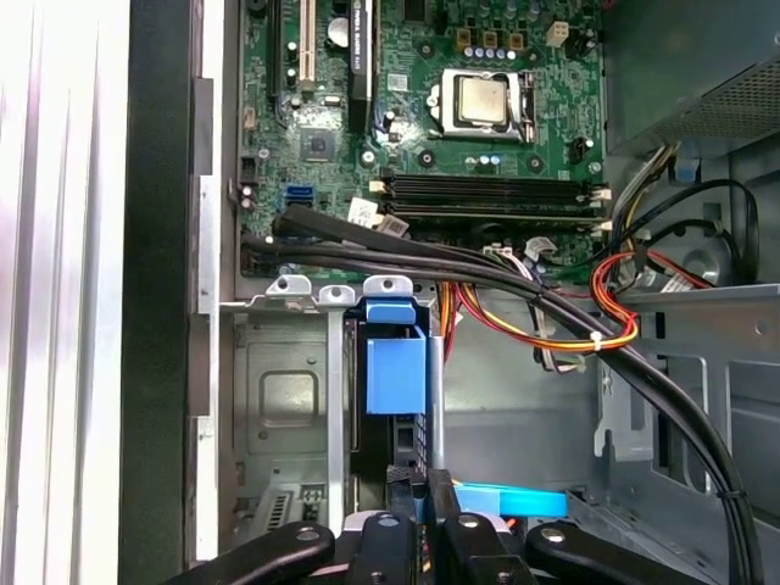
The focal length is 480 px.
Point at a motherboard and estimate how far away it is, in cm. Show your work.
Position in the image: (429, 121)
Endpoints: (240, 140), (601, 140)
Span in pixels = 601 − 240 = 361 px
True span ≈ 24.5 cm
Depth = focal length × true span ÷ span in pixels = 480 × 24.5 ÷ 361 = 32.6 cm
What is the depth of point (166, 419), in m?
0.14
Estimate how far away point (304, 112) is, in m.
0.31
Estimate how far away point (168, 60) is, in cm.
14.8
